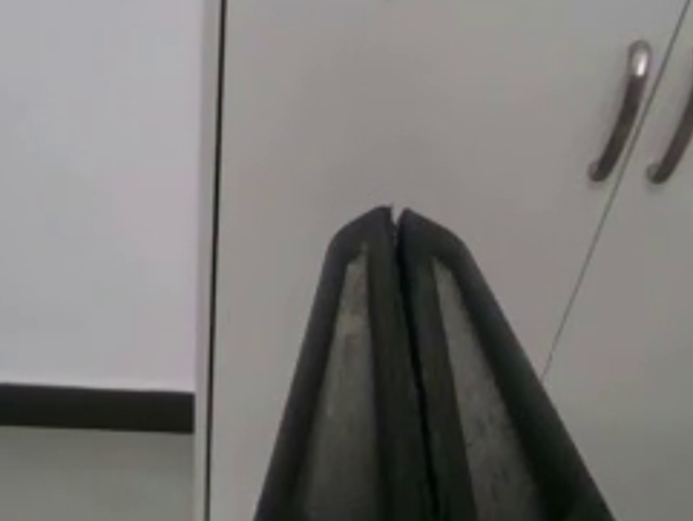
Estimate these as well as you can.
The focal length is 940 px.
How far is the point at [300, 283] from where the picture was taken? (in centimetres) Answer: 43.2 centimetres.
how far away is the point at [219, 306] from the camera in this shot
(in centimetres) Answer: Roughly 43.5 centimetres.
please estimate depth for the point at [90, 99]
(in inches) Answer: The camera is 23.4 inches from the point at [90, 99].
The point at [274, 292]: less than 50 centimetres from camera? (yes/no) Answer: Yes
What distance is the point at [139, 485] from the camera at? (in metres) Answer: Its depth is about 0.769 metres.
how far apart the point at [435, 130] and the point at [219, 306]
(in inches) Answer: It's about 5.1 inches.
